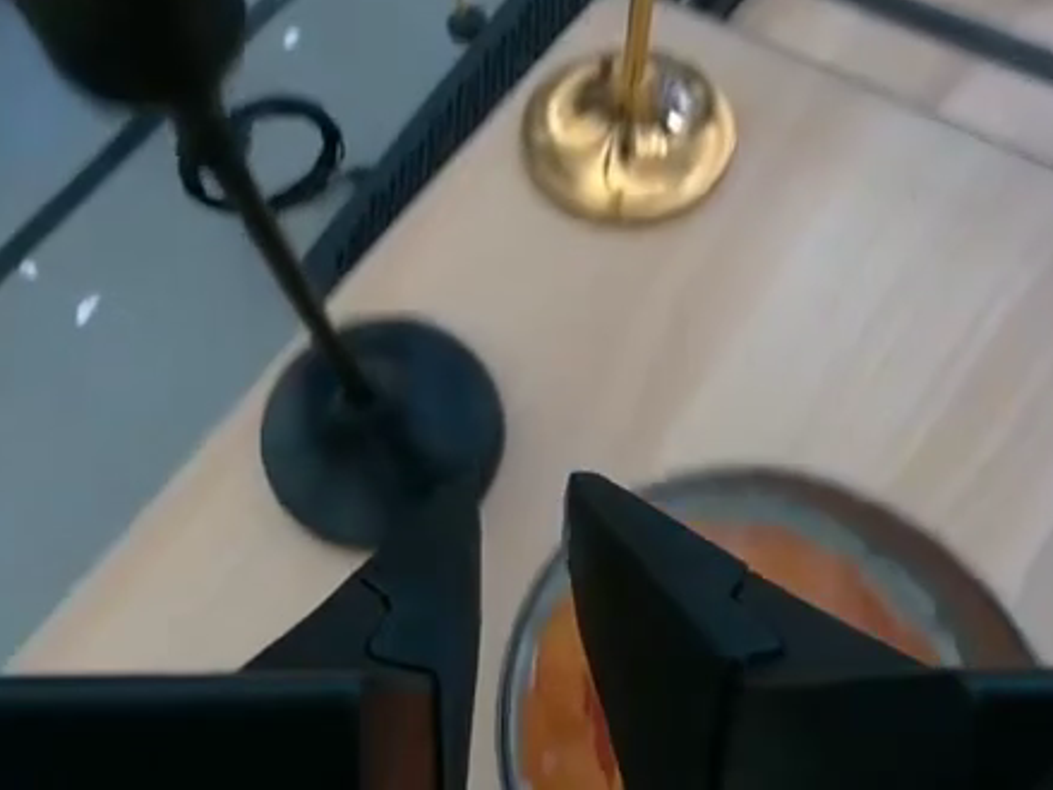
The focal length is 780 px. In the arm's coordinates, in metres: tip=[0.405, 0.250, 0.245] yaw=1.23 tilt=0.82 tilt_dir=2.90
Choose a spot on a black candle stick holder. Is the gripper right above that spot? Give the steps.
Black candle stick holder: pixel (382, 428)
Going straight down, the gripper lands at: (524, 614)
Gap right in the picture ≈ -0.034 m
Gap up in the picture ≈ 0.043 m
Picture right, in the arm's axes = (cos(yaw), sin(yaw)) = (cos(1.23), sin(1.23)) = (0.334, 0.942)
Picture up, in the arm's axes = (-sin(yaw), cos(yaw)) = (-0.942, 0.334)
Move = gap right × picture right + gap up × picture up = -0.034 × (0.334, 0.942) + 0.043 × (-0.942, 0.334) = (-0.052, -0.018) m
Target = tip + move = (0.405, 0.250) + (-0.052, -0.018) = (0.353, 0.232) m
Distance to move = √((-0.052)² + (-0.018)²) = 0.055 m
Lined up (within 0.02 m)? 0.055 ≥ 0.02, so no
